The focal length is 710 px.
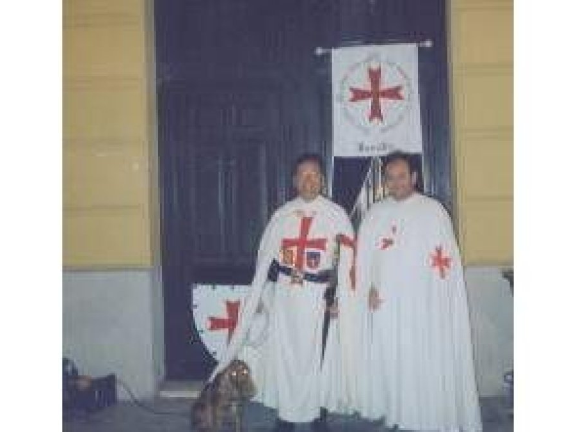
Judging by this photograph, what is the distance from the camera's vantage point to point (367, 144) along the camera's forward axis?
499 centimetres

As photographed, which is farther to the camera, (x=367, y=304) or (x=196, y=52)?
(x=196, y=52)

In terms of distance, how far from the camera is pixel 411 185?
4.15 m

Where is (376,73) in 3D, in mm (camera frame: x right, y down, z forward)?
(619, -992, 4988)

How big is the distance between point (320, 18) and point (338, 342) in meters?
2.37

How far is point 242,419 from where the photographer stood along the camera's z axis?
4.39 metres

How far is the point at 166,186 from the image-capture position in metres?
5.28

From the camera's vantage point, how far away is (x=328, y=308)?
4.21 metres

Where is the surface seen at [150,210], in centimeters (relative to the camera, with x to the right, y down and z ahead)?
(-98, -4, 508)

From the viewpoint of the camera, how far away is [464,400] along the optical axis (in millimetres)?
4113

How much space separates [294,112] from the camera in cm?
521

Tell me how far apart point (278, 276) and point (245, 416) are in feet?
3.16

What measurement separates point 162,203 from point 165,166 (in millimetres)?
270

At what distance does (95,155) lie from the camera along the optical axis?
5043 millimetres

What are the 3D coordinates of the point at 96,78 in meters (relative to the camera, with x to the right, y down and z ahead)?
(-1.33, -0.96, 4.96)

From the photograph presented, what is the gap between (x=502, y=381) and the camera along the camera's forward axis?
15.6ft

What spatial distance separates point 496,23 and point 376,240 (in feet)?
5.83

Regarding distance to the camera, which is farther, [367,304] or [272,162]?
[272,162]

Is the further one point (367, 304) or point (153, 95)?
point (153, 95)

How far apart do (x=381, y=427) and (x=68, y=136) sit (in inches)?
113

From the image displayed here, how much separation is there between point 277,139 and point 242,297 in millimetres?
1180
